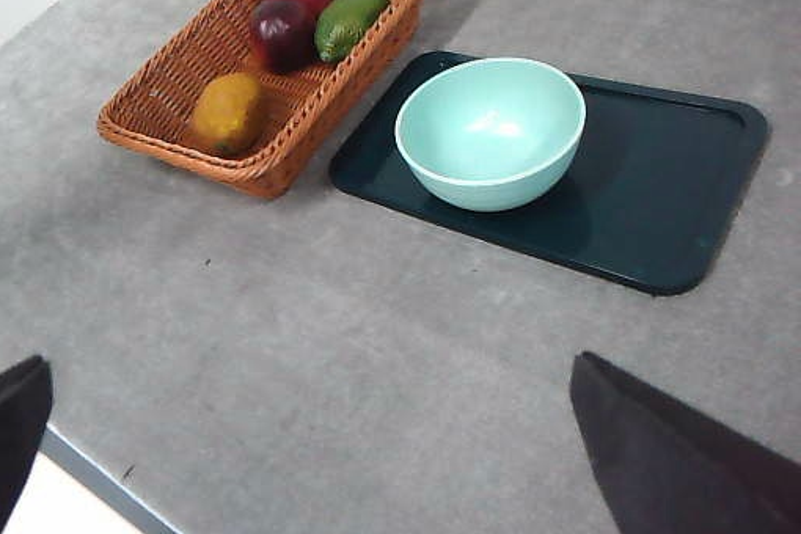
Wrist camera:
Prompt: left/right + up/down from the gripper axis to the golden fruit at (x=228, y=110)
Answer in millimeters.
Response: left by 64 mm, then down by 56 mm

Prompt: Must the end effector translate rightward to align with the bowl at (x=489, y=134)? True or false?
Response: true

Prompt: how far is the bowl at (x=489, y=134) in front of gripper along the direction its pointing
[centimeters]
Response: about 38.8 cm

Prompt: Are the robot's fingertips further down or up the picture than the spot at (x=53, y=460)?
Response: up

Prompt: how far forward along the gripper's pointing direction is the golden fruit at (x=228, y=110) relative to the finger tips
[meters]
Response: about 0.432 m

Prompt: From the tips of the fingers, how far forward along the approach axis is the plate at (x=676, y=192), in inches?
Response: about 12.4 in

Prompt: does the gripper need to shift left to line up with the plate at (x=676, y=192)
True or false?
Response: false

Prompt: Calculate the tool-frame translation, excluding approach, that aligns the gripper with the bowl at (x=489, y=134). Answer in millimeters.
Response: right by 128 mm, then down by 63 mm

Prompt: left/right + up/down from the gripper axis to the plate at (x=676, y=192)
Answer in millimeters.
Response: right by 229 mm, then down by 81 mm

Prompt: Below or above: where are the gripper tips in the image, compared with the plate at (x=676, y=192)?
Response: below

